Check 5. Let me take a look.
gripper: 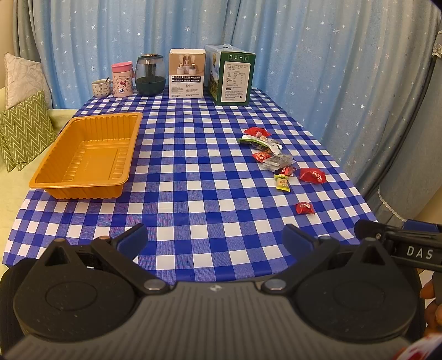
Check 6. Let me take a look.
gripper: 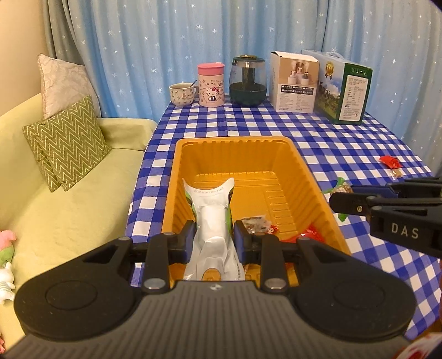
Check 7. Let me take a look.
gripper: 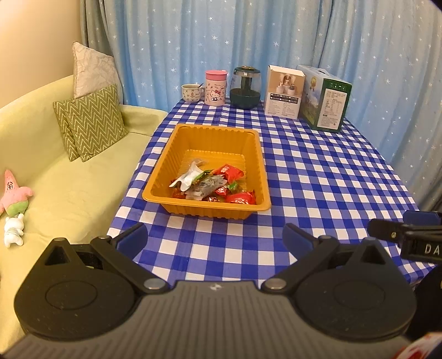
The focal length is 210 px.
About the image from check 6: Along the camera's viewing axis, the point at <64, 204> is 75.6 cm out.
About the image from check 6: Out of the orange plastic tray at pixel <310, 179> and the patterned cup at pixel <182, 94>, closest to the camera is the orange plastic tray.
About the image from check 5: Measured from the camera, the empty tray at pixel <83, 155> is 44.3 cm away.
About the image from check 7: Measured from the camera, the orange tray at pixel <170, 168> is 43.3 cm away.
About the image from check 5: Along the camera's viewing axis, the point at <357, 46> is 71.8 cm out.
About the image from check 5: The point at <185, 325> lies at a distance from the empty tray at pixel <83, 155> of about 52.3 cm.
